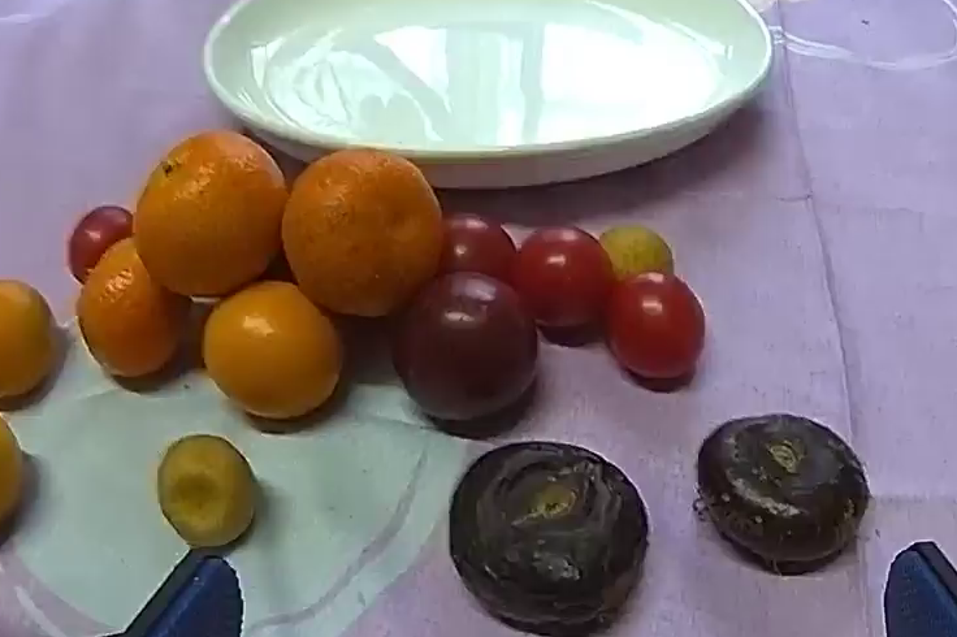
If you kept only the pixel columns with index below width / 2, would the red tomato at pixel (653, 313) still be visible?
no
Measuring distance in pixels from the image's bottom edge, which of the red tomato at pixel (653, 313) or the dark wrinkled fruit at pixel (545, 524) is closer?
the dark wrinkled fruit
